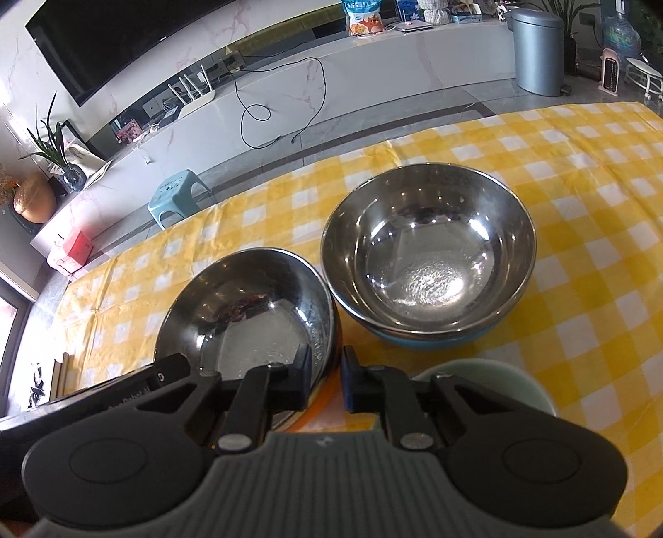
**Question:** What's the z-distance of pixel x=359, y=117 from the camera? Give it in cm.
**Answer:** 122.9 cm, roughly.

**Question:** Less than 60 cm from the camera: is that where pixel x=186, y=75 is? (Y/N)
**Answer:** N

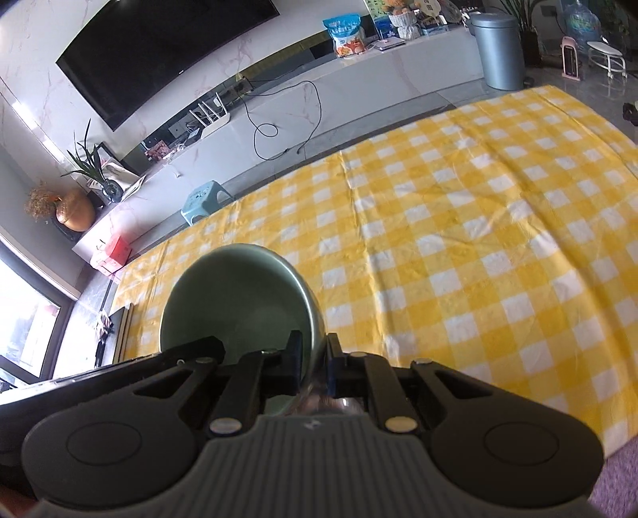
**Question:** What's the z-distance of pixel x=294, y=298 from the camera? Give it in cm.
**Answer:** 16.0 cm, roughly.

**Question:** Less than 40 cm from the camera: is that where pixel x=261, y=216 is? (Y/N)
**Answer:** N

